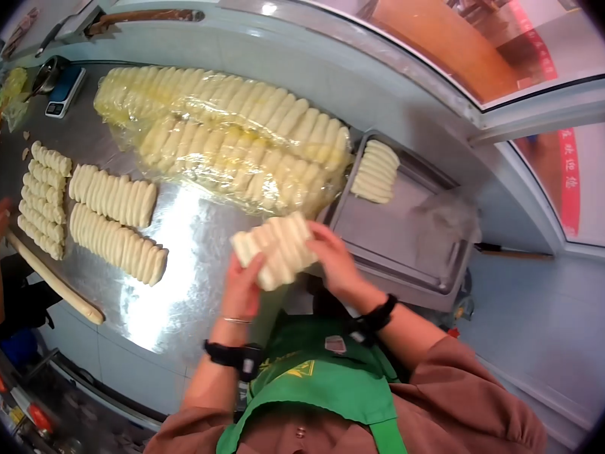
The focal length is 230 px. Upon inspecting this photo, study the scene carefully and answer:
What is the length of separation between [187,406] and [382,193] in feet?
2.04

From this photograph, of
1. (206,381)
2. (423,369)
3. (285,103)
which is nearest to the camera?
(423,369)

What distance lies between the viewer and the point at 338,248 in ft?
1.32

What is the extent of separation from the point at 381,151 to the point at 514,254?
126.0 cm

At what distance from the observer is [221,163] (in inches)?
18.00

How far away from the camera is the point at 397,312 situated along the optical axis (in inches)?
14.00

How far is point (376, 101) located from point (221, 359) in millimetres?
574

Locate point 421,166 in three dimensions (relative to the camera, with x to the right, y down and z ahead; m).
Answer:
(0.346, -0.176, 0.602)

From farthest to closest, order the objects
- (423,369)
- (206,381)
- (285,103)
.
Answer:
(285,103)
(206,381)
(423,369)

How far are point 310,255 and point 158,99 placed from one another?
0.50 metres

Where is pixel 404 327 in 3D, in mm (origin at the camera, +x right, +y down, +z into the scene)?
(171, 167, 336)

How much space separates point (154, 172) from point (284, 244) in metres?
0.38

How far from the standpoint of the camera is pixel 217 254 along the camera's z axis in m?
0.54

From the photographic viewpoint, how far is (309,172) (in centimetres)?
49.6

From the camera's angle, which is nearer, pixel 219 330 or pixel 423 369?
pixel 423 369

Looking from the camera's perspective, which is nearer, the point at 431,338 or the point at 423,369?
the point at 423,369

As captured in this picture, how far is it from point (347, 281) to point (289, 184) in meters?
0.23

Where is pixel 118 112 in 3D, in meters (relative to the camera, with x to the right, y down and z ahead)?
(-0.465, -0.291, 0.396)

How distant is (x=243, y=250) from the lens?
0.39 m

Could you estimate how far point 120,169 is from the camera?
45.7 centimetres

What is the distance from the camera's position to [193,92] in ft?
1.38

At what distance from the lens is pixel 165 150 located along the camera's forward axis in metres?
0.43
